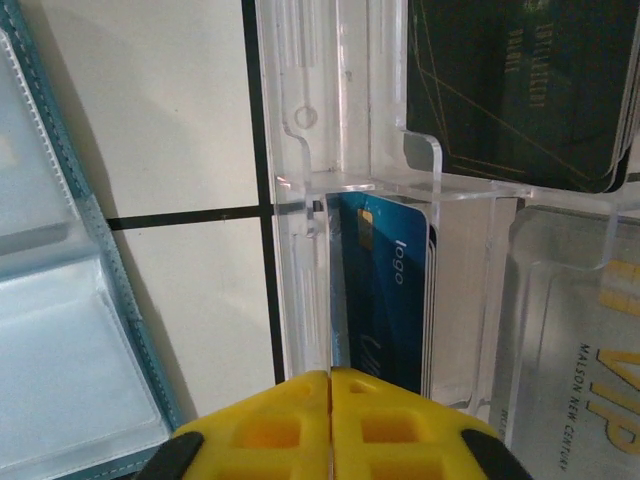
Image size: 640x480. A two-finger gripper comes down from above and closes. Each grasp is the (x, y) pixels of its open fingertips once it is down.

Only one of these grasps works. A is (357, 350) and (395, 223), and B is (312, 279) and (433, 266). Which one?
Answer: B

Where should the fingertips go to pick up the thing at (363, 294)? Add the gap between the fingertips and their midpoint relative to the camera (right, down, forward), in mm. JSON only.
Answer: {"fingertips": [[307, 292], [438, 286]], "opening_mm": 43, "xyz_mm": [17, 14, 122]}

